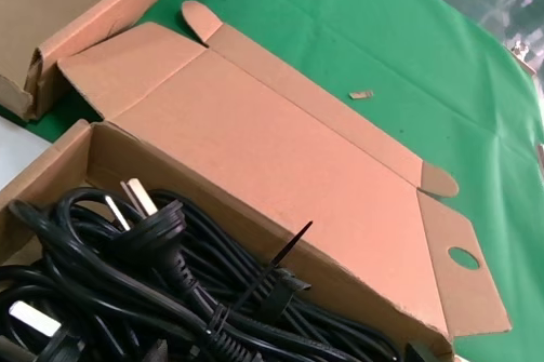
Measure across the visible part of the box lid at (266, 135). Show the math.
Physical span ≈ 32.6 cm
Edges: (115, 36), (493, 283)
Apparent span = √((493 − 115)² + (283 − 36)²) = 452 px
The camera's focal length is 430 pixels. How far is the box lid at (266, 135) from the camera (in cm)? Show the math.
Distance from the camera = focal length × physical span / apparent span = 430 × 32.6 / 452 = 31.0 cm
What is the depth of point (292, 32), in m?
0.45
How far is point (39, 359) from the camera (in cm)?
16.4
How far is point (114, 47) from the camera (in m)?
0.28
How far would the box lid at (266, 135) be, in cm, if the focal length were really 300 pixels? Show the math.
Distance from the camera = focal length × physical span / apparent span = 300 × 32.6 / 452 = 21.6 cm
